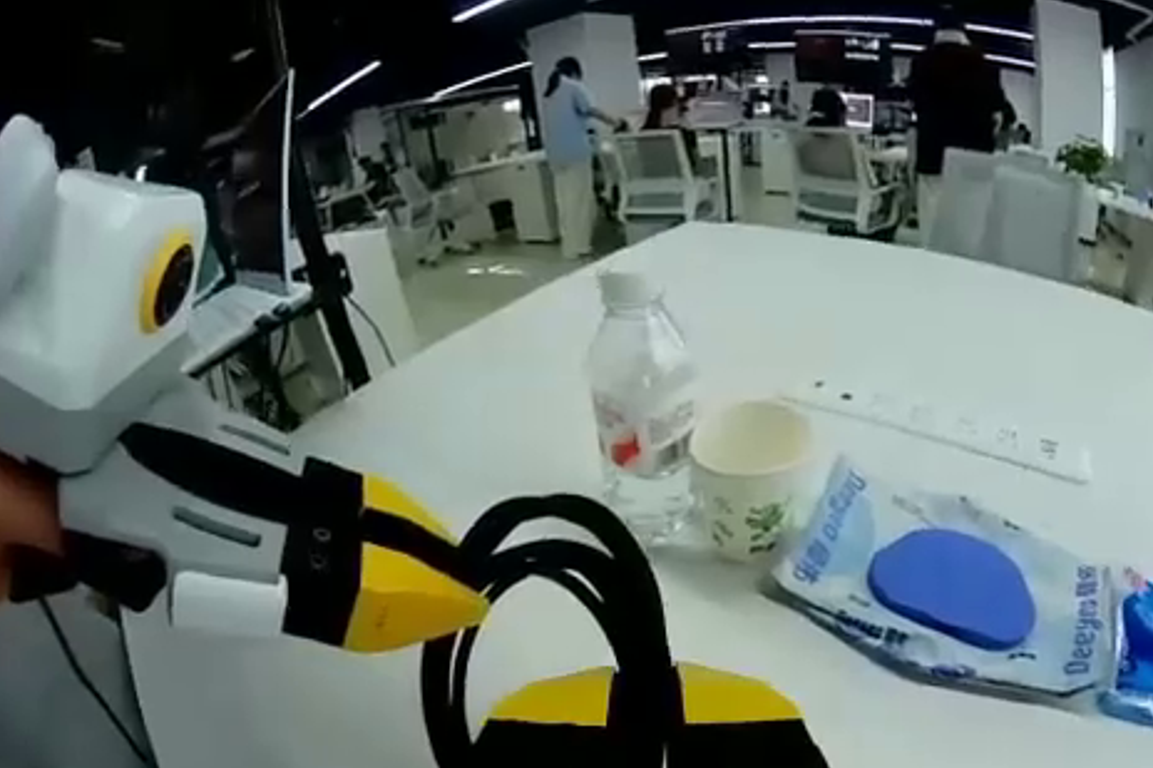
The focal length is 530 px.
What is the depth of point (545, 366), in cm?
56.7
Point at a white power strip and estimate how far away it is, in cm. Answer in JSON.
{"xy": [1017, 446], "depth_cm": 36.1}
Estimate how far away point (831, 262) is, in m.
0.781
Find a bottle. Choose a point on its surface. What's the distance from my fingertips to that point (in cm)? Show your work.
Where the fingertips would meet: at (677, 644), depth ≈ 12.8 cm
Bottle: at (642, 371), depth ≈ 26.7 cm
Forward = object depth - fingertip depth = 26.7 - 12.8 = 13.9 cm
Right of the fingertips ≈ -0.7 cm
Down from the fingertips ≈ -8.5 cm
Distance = sqrt(forward^2 + right^2 + down^2) = sqrt(13.9^2 + (-0.7)^2 + (-8.5)^2) = 16.3 cm
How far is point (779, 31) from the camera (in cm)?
409.9
